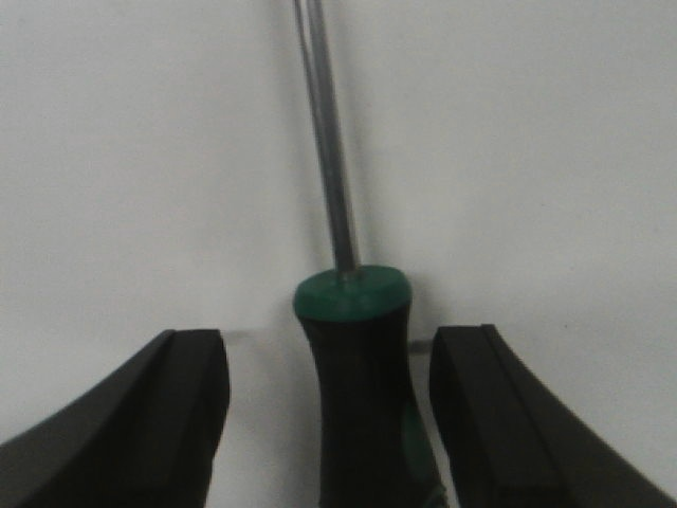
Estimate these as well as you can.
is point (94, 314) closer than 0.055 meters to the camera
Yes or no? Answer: No.
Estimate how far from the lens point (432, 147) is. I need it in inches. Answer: 4.8 inches.
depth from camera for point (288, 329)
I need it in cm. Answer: 12.8 centimeters.
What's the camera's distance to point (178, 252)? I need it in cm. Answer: 12.6 centimeters.
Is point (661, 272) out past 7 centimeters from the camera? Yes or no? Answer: Yes.
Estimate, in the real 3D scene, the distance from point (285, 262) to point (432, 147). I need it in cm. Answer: 4.4 centimeters.
